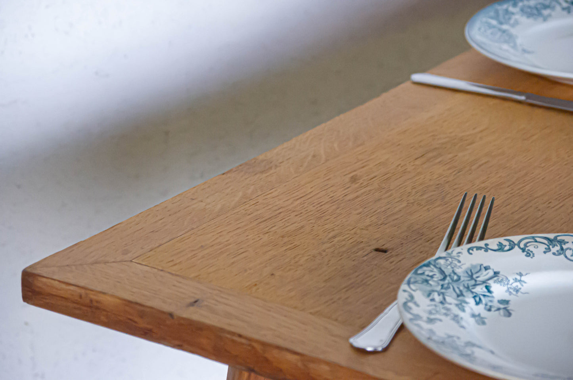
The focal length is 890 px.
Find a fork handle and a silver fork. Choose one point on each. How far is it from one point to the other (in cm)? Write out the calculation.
Fork handle: pixel (378, 331), depth ≈ 67.8 cm
Silver fork: pixel (391, 314), depth ≈ 69.3 cm
Gap across the image ≈ 1.6 cm
Depth gap = 69.3 − 67.8 = 1.5 cm
Straight-line distance = √(gap across the image² + depth gap²) = √(1.6² + 1.5²) = 2.2 cm
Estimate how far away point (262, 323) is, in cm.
69.0
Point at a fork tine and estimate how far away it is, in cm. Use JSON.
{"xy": [452, 227], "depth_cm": 78.5}
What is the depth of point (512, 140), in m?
0.996
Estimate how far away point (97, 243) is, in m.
0.802
